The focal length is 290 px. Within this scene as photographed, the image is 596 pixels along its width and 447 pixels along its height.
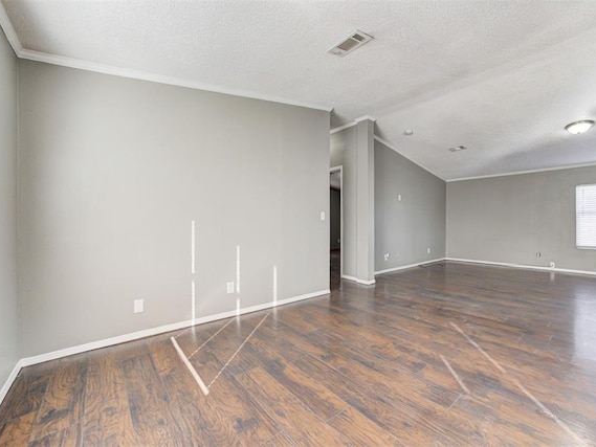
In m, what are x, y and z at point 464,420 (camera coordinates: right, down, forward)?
(0.94, 1.11, 1.60)

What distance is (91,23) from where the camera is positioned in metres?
2.17

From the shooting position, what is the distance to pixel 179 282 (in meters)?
3.04

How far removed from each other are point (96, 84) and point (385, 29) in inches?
101

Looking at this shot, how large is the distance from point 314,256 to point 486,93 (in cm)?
320

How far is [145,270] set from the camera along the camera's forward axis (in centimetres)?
286

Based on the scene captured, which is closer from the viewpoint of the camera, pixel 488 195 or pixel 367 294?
pixel 367 294

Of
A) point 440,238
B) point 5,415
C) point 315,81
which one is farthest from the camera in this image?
point 440,238

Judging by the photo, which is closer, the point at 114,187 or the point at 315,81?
the point at 114,187

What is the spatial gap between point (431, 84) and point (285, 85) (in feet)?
5.72

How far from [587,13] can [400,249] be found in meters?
4.68

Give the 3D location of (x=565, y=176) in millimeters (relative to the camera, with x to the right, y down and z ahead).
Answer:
(5653, -996, 5891)

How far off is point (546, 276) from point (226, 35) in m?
6.71

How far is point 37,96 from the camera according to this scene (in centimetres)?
245

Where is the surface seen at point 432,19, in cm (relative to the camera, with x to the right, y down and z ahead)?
(105, -160, 223)

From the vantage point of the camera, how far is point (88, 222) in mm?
2619

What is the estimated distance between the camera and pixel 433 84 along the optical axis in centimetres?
341

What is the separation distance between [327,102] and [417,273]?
385 cm

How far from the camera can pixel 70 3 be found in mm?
1988

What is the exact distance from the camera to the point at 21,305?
93.7 inches

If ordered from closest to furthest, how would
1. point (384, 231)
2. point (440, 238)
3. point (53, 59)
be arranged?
point (53, 59)
point (384, 231)
point (440, 238)

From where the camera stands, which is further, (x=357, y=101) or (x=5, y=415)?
(x=357, y=101)

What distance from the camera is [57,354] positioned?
97.9 inches
